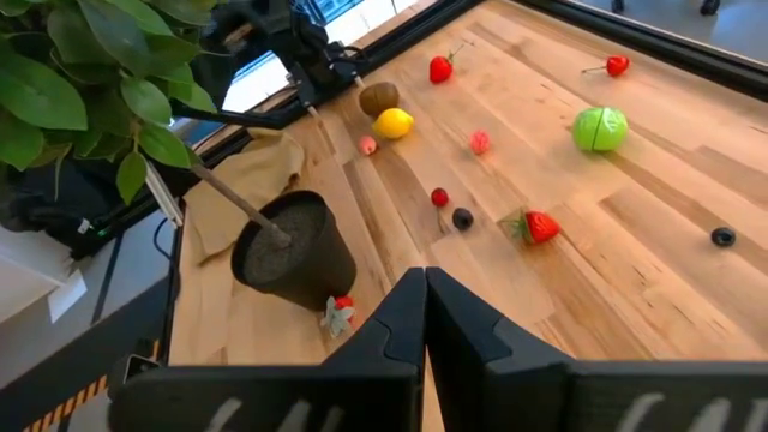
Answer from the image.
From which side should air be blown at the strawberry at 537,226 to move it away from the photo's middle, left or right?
left

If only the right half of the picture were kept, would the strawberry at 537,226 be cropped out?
no

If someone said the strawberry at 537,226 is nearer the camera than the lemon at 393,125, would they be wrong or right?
right

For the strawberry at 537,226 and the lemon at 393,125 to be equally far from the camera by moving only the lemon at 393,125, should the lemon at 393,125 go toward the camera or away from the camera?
toward the camera

